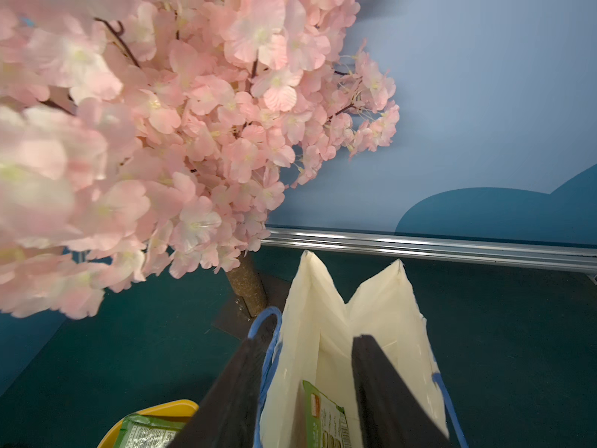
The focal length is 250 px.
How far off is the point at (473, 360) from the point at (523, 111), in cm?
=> 38.3cm
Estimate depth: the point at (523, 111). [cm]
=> 35.4cm
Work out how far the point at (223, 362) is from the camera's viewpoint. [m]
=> 0.505m
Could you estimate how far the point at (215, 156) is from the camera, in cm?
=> 23.3cm
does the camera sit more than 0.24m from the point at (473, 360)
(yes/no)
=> yes
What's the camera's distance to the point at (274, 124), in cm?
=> 22.0cm
